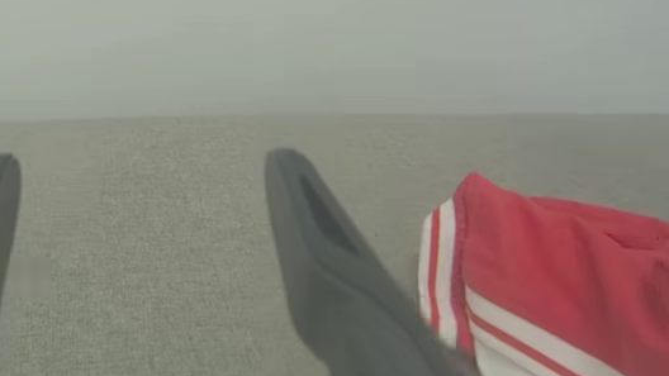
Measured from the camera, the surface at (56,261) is 28.6 cm away.
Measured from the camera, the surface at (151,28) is 57.7 cm away.
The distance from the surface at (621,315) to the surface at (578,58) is 57.0 cm.
